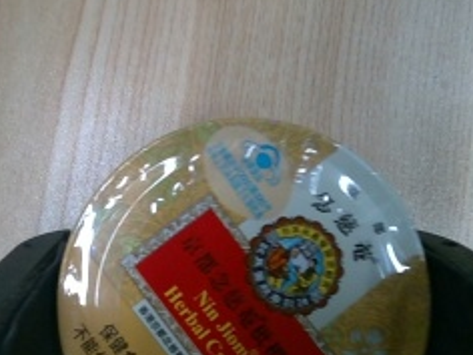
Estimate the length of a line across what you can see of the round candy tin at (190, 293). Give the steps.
Actual span ≈ 6.3 cm
Edge pixels: (61, 293), (427, 293)
Span in the image = 427 − 61 = 366 px
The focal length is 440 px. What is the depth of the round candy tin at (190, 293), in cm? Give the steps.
Depth = focal length × actual span ÷ span in the image = 440 × 6.3 ÷ 366 = 7.6 cm
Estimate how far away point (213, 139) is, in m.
0.074
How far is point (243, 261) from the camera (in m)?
0.074
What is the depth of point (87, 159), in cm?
10.5
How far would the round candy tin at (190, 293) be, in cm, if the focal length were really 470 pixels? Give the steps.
Depth = focal length × actual span ÷ span in the image = 470 × 6.3 ÷ 366 = 8.1 cm
